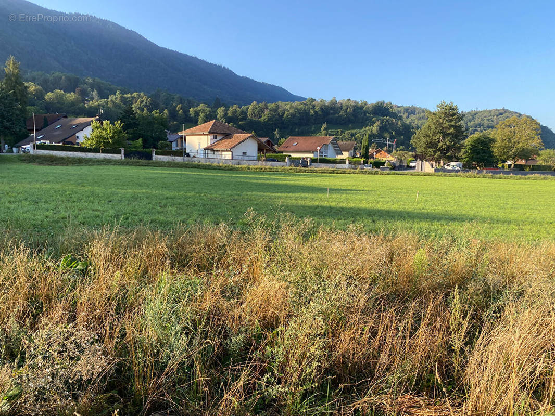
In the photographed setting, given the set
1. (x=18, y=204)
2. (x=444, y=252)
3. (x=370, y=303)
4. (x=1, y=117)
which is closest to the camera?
(x=370, y=303)

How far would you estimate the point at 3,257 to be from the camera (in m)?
3.29

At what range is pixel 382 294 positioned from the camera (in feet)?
11.0

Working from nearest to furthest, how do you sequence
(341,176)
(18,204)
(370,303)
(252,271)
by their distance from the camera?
(370,303)
(252,271)
(18,204)
(341,176)

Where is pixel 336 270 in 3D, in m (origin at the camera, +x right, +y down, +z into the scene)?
(0.68, 0.72, 3.44)

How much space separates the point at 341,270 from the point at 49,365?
2556 mm

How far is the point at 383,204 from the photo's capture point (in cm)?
1218

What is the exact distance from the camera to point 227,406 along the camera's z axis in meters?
1.97

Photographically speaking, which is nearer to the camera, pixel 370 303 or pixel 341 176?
pixel 370 303

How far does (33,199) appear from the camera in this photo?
881cm

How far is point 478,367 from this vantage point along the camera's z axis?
2.45m

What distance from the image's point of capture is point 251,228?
6.31 m

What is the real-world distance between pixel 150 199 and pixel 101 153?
37.9m

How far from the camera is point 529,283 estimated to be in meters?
3.62

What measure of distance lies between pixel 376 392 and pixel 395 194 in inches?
597

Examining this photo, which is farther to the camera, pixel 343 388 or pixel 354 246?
pixel 354 246

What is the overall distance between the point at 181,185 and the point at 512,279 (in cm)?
1366

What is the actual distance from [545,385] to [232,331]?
246 cm

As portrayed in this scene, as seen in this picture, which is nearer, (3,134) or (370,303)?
(370,303)

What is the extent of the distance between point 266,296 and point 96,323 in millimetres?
1531

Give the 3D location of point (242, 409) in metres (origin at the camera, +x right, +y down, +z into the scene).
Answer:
(-0.23, 1.34, 1.99)

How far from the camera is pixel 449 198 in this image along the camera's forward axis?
618 inches

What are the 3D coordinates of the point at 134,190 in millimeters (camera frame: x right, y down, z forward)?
(-5901, -742, 12336)
